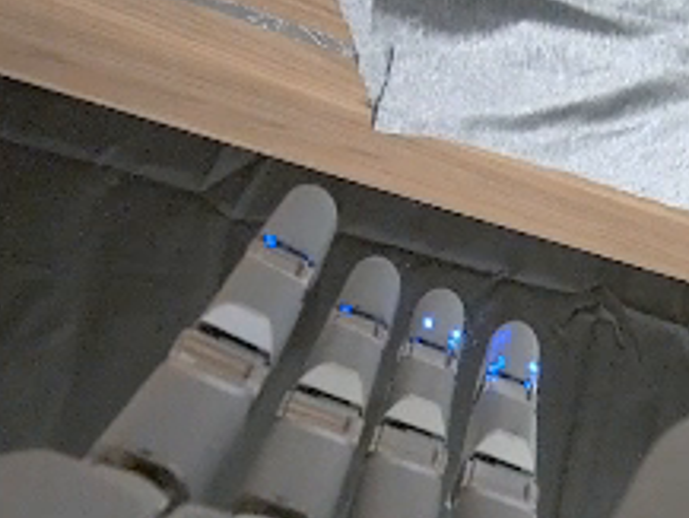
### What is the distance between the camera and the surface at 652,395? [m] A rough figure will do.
The surface at 652,395 sits 0.75m from the camera.

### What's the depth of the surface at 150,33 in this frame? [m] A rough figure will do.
Measured from the camera, the surface at 150,33 is 0.52m away.

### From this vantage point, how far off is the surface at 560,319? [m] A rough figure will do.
The depth at the surface at 560,319 is 0.74m.

